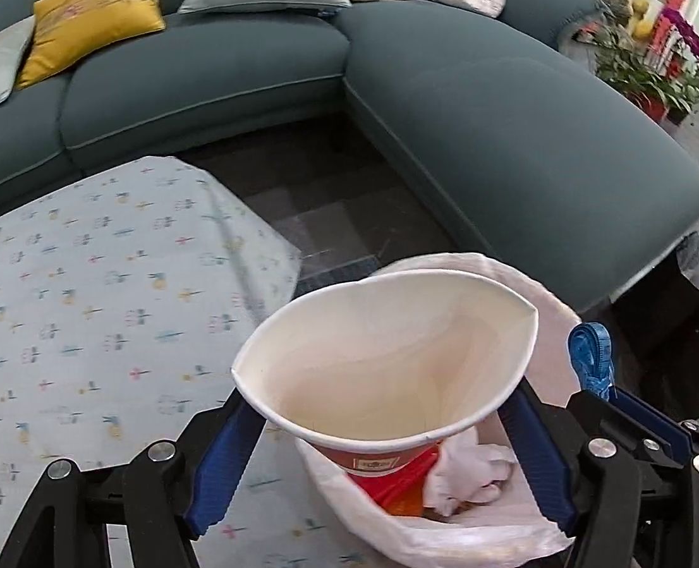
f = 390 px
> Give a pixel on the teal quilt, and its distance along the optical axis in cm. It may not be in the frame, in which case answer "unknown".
unknown
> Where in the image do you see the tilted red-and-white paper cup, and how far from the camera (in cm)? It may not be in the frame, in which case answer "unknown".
(387, 362), 11.8 cm
